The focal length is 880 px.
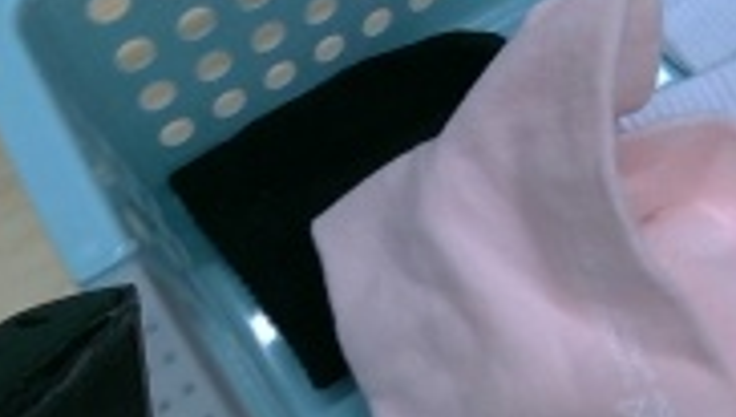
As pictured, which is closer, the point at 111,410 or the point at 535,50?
the point at 111,410

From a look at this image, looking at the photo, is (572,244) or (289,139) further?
(289,139)

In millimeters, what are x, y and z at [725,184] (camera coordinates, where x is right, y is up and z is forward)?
(84, 6, 197)

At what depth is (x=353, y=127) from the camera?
240mm

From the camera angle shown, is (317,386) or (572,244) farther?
(317,386)

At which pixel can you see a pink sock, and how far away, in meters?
[592, 374], 0.173 meters

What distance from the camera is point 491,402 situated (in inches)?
7.12

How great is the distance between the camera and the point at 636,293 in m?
0.168

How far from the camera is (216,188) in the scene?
23.4 centimetres

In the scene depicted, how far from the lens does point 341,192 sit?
0.766 feet

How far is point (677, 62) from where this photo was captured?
25.0cm

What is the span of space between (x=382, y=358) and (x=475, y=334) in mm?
24

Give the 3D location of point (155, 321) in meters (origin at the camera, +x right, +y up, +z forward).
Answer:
(-0.033, -0.018, 0.145)

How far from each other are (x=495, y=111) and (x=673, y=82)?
0.094 m

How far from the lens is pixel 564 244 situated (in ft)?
0.571

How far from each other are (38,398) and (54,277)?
7.06 inches

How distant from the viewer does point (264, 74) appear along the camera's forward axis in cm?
23.3

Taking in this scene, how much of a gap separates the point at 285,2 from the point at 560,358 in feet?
0.352
